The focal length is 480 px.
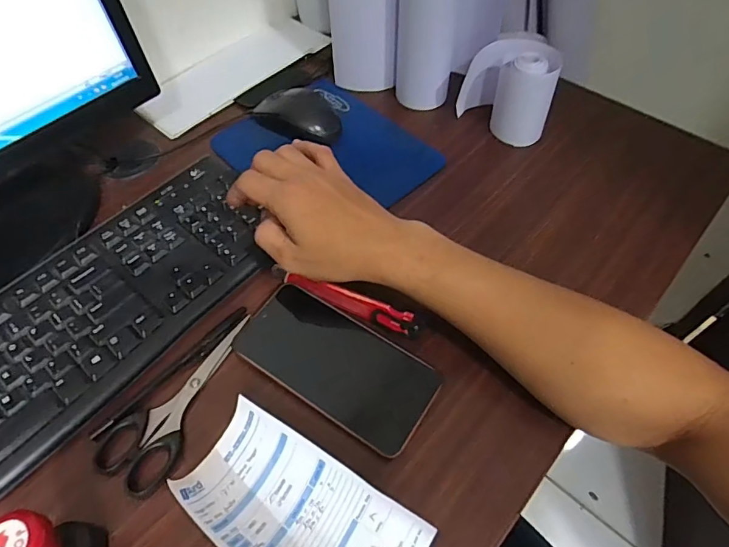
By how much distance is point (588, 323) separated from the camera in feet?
1.082

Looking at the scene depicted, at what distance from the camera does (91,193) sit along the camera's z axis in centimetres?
50.6

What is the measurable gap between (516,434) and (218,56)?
57.8cm

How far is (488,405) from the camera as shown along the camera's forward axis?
0.369 metres

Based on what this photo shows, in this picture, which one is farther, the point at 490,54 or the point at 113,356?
the point at 490,54

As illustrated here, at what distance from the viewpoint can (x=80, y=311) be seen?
40.3 centimetres

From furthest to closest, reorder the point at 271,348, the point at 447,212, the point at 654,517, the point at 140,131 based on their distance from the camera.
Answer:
the point at 654,517
the point at 271,348
the point at 140,131
the point at 447,212

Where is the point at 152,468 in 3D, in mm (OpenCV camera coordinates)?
(-153, 141, 345)

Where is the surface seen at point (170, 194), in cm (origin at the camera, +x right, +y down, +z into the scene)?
(-19.4, -8.0, 47.9)

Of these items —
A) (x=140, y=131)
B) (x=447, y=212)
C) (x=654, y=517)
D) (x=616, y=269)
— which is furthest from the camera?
(x=654, y=517)

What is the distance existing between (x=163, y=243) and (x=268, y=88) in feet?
0.864

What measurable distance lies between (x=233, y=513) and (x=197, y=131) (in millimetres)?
418

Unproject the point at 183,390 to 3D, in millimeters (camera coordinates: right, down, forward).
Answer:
(-143, 92, 375)

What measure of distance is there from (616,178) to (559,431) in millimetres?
279

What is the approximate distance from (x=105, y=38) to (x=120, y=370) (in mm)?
287

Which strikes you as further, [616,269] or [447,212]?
[447,212]

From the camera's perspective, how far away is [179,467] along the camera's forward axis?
1.147 ft

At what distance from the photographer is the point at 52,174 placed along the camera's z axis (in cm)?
49.6

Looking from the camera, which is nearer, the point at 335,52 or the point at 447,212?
the point at 447,212

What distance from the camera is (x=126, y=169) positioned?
0.525 metres

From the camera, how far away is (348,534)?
31.9cm

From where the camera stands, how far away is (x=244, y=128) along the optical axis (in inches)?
21.68

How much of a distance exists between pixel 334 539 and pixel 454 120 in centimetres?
45.0
